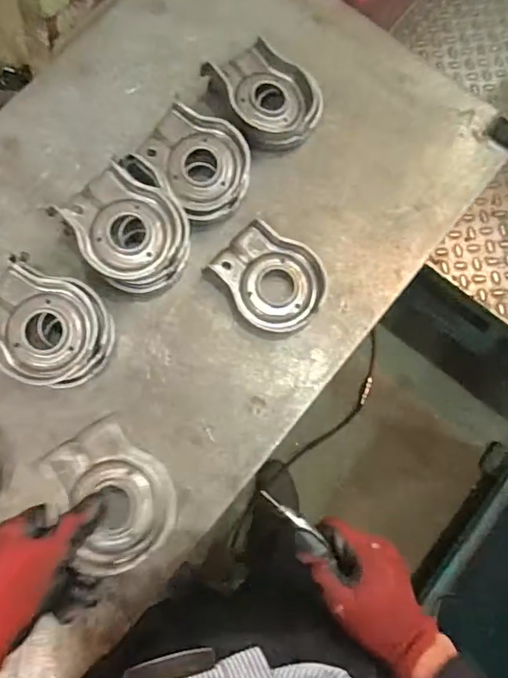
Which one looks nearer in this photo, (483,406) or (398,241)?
(398,241)

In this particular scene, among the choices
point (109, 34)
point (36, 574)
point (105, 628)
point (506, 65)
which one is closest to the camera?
point (36, 574)

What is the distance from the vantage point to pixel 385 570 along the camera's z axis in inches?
17.27

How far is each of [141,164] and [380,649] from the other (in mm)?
514

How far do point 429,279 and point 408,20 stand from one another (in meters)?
0.586

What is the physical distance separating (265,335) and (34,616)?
330 millimetres

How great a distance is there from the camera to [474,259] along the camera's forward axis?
106.8cm

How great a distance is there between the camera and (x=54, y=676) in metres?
0.470

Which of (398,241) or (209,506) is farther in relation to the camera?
(398,241)

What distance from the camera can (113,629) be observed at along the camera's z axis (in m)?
0.491

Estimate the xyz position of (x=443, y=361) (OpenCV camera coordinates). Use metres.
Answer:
(0.497, 0.060, 1.362)

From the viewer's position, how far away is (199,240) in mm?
574

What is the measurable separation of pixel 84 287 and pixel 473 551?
3.290 ft

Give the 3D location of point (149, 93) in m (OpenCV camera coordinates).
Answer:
(-0.124, -0.291, 0.598)

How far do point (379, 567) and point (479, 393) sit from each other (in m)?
1.018

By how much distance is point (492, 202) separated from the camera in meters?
1.094

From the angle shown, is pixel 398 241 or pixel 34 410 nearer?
pixel 34 410

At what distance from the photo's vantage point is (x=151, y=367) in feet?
1.779

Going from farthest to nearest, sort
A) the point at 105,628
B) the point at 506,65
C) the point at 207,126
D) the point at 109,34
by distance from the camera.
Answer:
1. the point at 506,65
2. the point at 109,34
3. the point at 207,126
4. the point at 105,628

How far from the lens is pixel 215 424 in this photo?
0.532 metres

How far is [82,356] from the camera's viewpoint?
0.502 m

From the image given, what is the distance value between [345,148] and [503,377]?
0.897 metres

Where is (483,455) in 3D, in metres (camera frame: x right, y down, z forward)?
(0.557, 0.284, 1.267)
